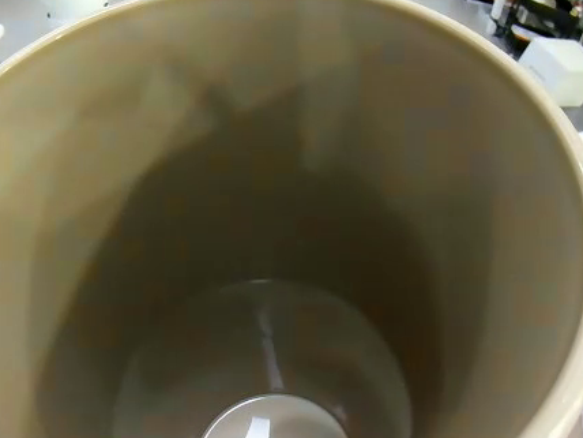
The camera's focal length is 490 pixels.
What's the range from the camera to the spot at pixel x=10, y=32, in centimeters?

about 256.0 centimeters

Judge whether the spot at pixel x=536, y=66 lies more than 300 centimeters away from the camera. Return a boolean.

false

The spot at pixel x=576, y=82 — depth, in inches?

about 89.8 inches

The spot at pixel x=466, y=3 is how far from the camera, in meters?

about 3.215 meters

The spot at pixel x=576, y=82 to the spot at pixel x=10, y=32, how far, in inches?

about 128.2 inches

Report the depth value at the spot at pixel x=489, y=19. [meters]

about 2.931 meters

